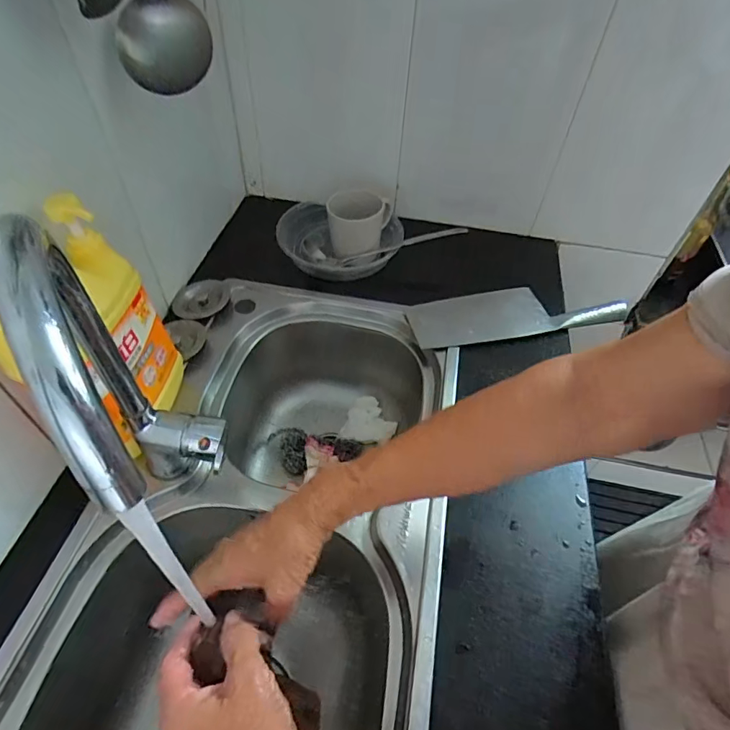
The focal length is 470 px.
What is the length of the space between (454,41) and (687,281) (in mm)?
642

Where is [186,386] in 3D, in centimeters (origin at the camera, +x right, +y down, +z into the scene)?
(-23.5, 2.9, 61.5)

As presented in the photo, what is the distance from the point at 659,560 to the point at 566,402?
34.6 centimetres

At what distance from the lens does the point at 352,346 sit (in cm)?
79.7

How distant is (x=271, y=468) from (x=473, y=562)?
1.156 ft

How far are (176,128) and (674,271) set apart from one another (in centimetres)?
94.4

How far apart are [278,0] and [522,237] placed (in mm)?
561

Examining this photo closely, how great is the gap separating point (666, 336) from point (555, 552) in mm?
297

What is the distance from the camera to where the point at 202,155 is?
2.632 ft

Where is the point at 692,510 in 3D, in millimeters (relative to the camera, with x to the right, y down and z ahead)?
(380, 169, 542)

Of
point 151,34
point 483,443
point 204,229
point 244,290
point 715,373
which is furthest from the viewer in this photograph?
point 204,229

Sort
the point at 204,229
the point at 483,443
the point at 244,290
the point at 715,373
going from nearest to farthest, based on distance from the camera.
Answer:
the point at 715,373 → the point at 483,443 → the point at 244,290 → the point at 204,229

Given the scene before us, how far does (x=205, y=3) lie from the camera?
63.5 centimetres

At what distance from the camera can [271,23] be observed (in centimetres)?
82.4

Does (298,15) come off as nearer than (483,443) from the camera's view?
No

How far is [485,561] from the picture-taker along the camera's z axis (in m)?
0.479

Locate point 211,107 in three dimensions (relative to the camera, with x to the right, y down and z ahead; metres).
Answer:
(-0.245, -0.411, 0.744)

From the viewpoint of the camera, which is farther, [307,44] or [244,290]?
[307,44]

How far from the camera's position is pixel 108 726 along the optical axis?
1.712 feet

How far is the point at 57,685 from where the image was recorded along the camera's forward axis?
515mm

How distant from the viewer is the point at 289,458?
0.724 meters

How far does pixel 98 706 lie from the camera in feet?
1.728

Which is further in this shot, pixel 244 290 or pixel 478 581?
pixel 244 290
